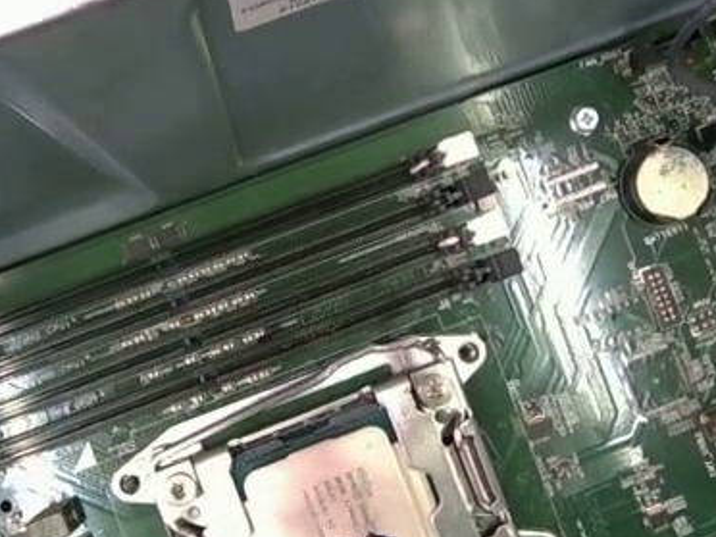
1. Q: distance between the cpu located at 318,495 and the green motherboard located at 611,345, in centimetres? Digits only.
8.7
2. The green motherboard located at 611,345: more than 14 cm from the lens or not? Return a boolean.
true
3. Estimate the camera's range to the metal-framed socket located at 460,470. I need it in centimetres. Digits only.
19.6
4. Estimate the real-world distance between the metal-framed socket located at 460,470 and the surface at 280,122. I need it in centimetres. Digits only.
9.9
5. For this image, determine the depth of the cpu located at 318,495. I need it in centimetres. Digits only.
19.0
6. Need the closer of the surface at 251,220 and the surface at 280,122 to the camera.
surface at 280,122
